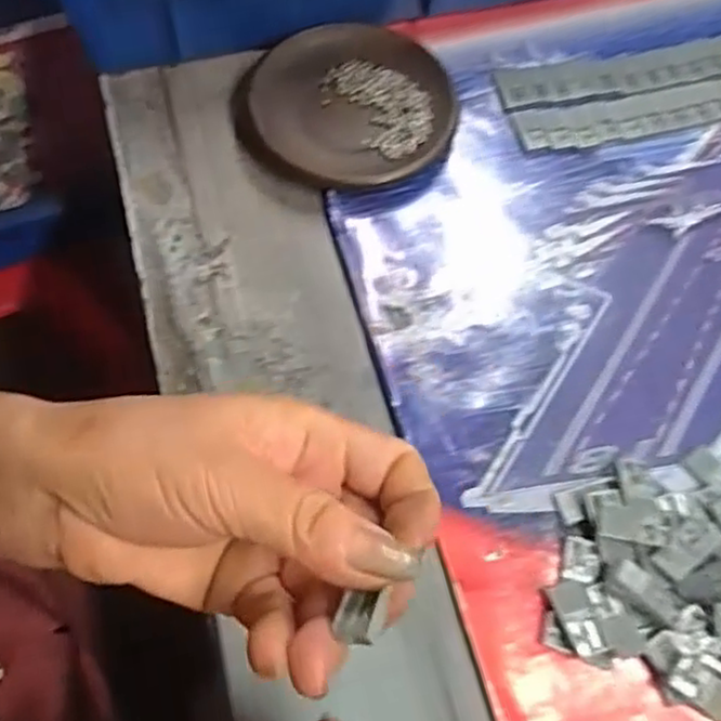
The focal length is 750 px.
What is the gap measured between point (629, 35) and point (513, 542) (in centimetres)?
31.7

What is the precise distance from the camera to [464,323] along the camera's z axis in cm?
37.3

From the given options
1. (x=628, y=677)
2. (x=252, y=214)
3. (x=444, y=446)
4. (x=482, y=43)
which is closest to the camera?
(x=628, y=677)

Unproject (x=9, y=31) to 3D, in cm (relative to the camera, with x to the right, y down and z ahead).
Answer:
(-32.7, -30.7, 64.5)

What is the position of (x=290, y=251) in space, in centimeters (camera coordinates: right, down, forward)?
(-3.7, -5.8, 38.4)

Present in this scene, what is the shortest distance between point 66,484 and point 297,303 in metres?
0.171

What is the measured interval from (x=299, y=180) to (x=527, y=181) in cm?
12.4

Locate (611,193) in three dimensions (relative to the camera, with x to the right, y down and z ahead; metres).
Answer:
(0.133, -0.092, 0.408)

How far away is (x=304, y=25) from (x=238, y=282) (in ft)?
0.528

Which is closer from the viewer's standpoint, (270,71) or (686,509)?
(686,509)

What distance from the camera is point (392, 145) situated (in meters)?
0.401

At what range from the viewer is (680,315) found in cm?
38.1

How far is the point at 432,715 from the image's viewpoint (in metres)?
0.297

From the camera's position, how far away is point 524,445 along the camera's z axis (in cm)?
35.1

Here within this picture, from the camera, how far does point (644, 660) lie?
31.3cm

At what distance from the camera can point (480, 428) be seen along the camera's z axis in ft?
1.154

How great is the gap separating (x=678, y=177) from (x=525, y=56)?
114 mm

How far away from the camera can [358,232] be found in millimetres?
384

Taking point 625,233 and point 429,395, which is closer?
point 429,395

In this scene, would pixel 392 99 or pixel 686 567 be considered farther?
pixel 392 99

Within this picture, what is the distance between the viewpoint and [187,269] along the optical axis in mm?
374

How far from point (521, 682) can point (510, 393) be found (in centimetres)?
12.1

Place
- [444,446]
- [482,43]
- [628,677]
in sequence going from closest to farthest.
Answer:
[628,677] → [444,446] → [482,43]
